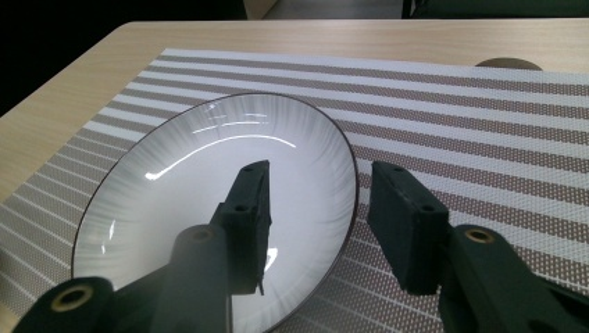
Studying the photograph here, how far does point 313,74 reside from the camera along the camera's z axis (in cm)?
29.2

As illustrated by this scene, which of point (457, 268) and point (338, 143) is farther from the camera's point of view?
point (338, 143)

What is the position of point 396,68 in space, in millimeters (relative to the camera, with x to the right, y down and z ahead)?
(92, -87, 269)

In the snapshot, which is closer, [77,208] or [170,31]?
[77,208]

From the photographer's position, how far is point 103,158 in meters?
0.287

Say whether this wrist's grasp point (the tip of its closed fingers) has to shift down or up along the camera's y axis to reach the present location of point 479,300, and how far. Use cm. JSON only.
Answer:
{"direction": "down", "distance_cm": 1.8}

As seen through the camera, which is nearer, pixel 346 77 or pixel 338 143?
pixel 338 143

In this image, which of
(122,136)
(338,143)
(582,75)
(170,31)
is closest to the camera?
(338,143)

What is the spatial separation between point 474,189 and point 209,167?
0.184 metres

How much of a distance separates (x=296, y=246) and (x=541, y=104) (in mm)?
196

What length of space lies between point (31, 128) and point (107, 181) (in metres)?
0.233

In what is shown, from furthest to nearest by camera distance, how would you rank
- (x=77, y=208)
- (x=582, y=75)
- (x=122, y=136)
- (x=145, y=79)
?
1. (x=145, y=79)
2. (x=122, y=136)
3. (x=77, y=208)
4. (x=582, y=75)

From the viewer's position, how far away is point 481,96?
0.744 ft

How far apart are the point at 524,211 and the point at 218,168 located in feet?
0.654

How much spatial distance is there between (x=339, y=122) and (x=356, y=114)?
0.016m

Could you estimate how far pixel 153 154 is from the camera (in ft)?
0.780

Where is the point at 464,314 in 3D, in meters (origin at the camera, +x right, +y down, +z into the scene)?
(0.038, 0.033, 0.067)

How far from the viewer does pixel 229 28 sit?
398 mm

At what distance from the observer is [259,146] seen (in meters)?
0.235

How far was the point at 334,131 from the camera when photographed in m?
0.195

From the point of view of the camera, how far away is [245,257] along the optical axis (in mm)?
72

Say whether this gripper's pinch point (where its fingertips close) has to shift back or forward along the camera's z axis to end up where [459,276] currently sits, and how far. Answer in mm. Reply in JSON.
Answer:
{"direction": "back", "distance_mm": 48}

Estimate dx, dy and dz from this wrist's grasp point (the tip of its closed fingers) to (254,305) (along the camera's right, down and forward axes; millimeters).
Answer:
(-29, 68, 48)

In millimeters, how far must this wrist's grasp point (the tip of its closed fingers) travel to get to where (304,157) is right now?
102

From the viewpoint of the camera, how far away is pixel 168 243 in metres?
0.206

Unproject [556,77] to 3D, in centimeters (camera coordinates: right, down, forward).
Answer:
(19.4, -6.6, 22.1)

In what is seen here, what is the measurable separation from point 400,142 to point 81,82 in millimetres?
417
